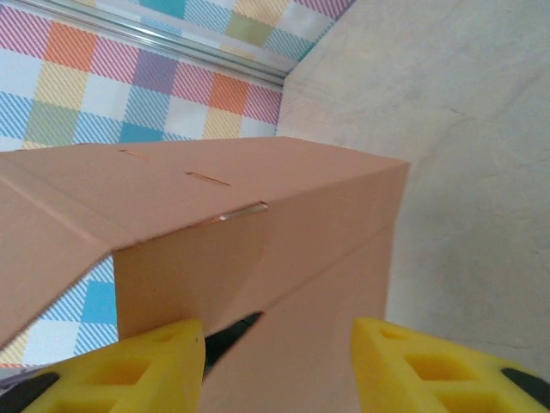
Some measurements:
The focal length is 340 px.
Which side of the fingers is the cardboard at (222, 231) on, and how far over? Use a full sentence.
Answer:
The left/right displacement of the cardboard at (222, 231) relative to the tool tip is 1.5 cm to the left.
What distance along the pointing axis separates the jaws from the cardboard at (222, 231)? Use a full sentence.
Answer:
The gripper's remaining advance to be level with the cardboard at (222, 231) is 1.1 cm.
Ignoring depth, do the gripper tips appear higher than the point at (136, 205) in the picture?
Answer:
No.
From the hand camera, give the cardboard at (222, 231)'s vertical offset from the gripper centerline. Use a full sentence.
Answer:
In the end effector frame, the vertical misalignment between the approach axis and the cardboard at (222, 231) is 2.6 cm up.
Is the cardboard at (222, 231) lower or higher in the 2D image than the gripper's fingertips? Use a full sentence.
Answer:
In the 2D image, the cardboard at (222, 231) appears higher than the gripper's fingertips.
